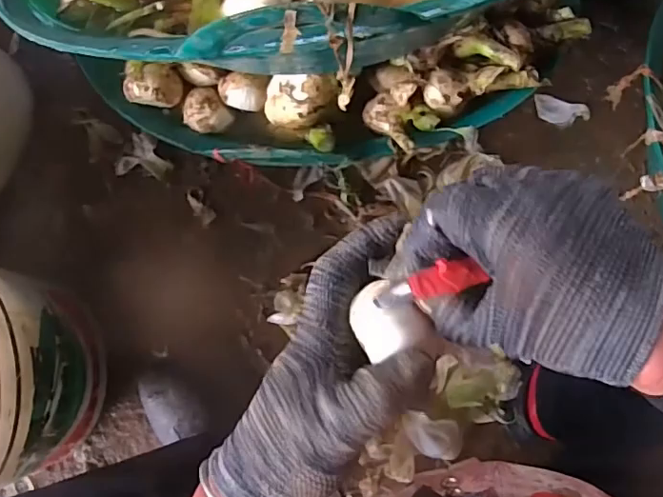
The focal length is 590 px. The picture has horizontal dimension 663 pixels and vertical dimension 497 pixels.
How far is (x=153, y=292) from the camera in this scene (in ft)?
2.300

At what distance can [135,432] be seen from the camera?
0.675 metres

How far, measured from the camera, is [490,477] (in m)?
0.337

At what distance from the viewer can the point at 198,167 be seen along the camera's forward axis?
0.721 meters

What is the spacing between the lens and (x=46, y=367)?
52.8 centimetres

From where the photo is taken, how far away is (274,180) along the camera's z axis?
708 mm

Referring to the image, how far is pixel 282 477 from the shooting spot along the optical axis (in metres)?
0.244

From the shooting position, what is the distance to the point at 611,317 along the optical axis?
215mm
